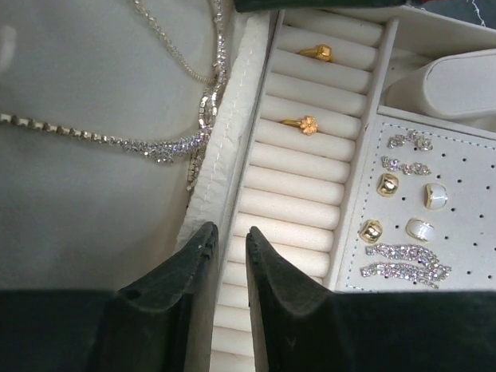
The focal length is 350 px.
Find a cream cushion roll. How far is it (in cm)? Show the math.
Position in the image: (478, 81)
Endpoints: (464, 52), (474, 120)
Size in pixels = √((474 − 464)² + (120 − 52)²) = 69 px
Physical size ≈ 3.6 cm
Distance = focal length × physical size ÷ size in pixels = 350 × 3.6 ÷ 69 = 18.3 cm
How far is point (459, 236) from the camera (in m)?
0.192
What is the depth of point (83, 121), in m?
0.211
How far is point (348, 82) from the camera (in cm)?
19.1
